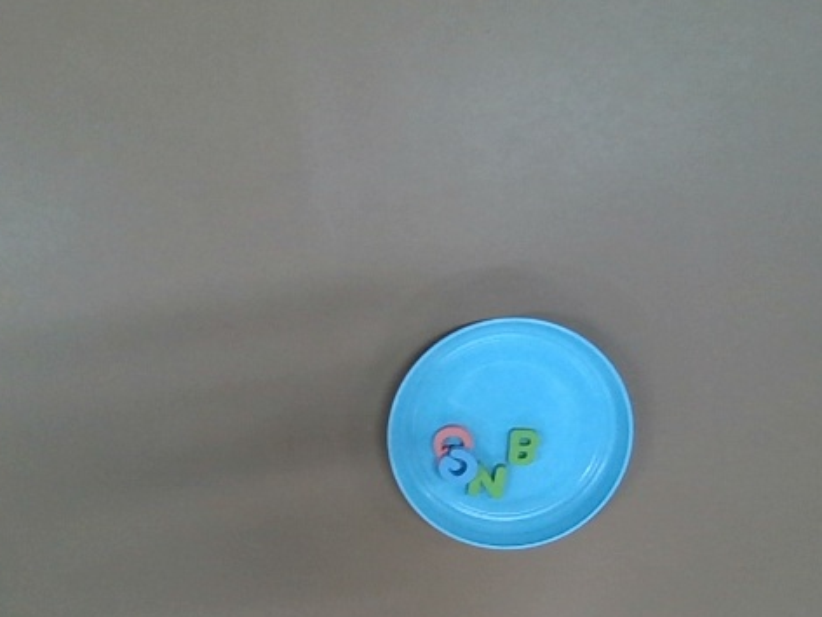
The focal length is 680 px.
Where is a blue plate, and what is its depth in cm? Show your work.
Position in the image: (511, 419)
Opposite edges: (389, 433), (633, 433)
Size in the image = 633 - 389 = 244 px
Actual size: about 19.6 cm
Distance from the camera = focal length * actual size / size in the image = 680 * 19.6 / 244 = 54.6 cm
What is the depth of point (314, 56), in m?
0.486
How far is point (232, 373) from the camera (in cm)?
55.6
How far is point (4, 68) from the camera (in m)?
0.490
